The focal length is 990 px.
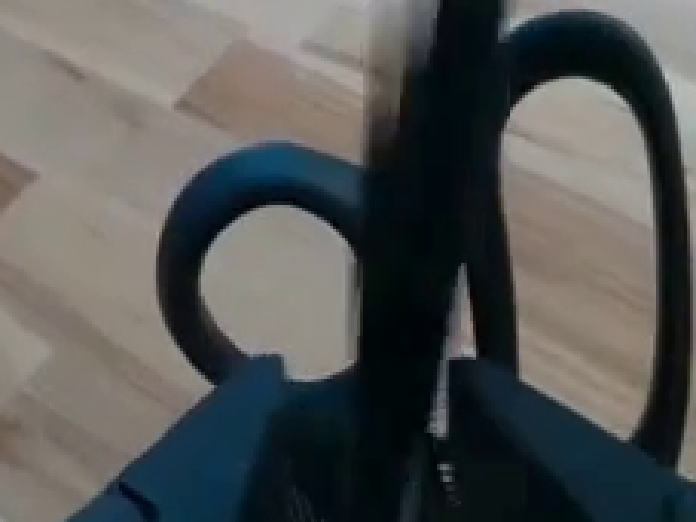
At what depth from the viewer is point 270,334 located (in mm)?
275

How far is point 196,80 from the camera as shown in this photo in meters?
0.333

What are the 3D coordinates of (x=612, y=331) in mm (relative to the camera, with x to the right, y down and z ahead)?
(70, 18, 269)

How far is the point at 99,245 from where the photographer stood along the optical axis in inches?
11.65

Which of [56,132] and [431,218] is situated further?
[56,132]

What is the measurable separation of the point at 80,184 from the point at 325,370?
104mm

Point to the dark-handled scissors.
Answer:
(471, 264)

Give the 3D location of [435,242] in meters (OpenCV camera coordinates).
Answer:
(0.008, -0.002, 0.089)

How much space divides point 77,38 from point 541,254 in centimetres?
18.2

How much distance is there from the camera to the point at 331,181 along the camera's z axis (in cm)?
13.4

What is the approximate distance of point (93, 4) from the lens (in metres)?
0.360

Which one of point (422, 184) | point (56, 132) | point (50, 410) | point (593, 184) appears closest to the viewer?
point (422, 184)

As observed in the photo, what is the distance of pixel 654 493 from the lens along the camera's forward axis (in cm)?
7.5

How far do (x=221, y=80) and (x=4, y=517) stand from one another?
0.517 feet

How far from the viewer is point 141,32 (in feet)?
1.146

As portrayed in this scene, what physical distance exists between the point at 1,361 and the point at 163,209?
0.217 ft

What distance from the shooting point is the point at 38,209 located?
305 mm

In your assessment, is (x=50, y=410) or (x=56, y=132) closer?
(x=50, y=410)
